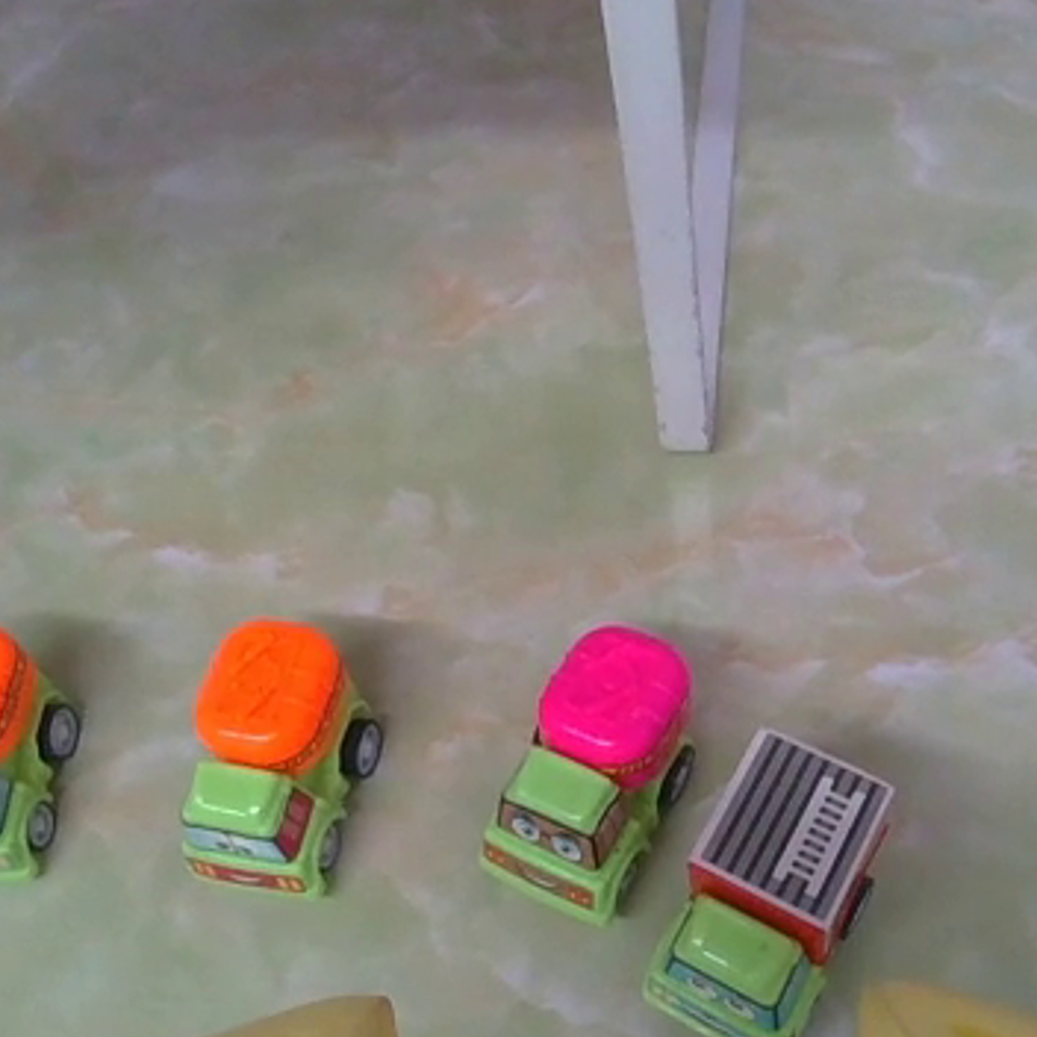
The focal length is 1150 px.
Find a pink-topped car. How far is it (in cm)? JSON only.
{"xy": [608, 767], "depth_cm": 21.3}
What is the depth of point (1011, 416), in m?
0.280
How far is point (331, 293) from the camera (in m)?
0.331
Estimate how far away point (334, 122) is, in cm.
37.4
